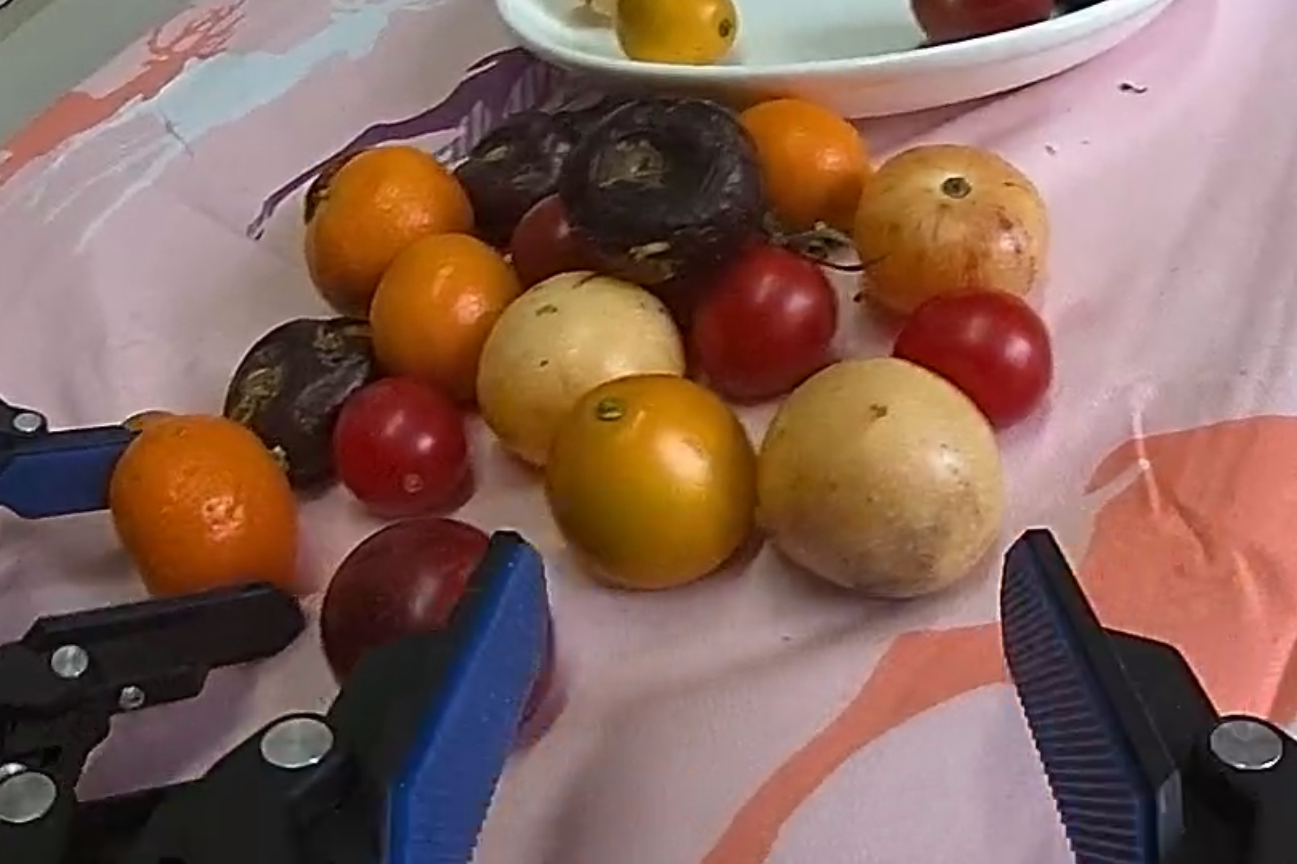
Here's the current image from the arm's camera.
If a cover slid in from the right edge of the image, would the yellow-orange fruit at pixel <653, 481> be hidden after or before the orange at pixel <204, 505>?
before
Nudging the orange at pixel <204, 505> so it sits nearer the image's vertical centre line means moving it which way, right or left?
right
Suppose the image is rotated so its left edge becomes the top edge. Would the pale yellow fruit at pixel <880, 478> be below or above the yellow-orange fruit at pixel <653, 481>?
below
